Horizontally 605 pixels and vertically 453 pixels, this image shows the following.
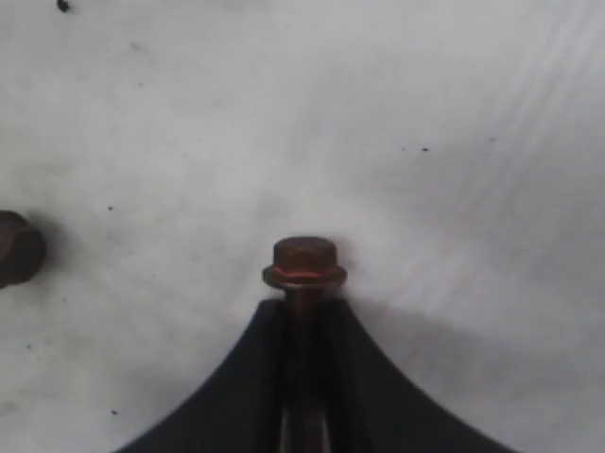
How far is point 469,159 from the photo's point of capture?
0.392 feet

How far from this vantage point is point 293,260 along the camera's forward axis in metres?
0.111

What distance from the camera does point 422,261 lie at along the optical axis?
0.402ft

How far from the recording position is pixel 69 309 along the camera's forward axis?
0.421 feet

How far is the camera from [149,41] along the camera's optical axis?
0.120 metres

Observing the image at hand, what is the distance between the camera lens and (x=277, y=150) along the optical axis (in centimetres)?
12.1

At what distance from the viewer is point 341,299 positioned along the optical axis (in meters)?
0.116

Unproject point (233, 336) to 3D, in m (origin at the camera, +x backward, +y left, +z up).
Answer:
(-0.127, 0.019, -0.036)

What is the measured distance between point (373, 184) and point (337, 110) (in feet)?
0.070

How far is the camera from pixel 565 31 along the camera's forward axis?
115 mm

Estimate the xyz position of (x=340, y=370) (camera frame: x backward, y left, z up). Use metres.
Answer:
(-0.086, -0.007, -0.030)

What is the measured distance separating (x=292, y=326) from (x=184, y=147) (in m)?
0.054

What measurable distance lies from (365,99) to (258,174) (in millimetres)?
34

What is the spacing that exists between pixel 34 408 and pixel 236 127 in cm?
9.8

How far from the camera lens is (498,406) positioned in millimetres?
125

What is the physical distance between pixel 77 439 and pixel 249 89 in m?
0.109

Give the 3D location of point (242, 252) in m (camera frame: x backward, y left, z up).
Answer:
(-0.125, 0.017, -0.012)
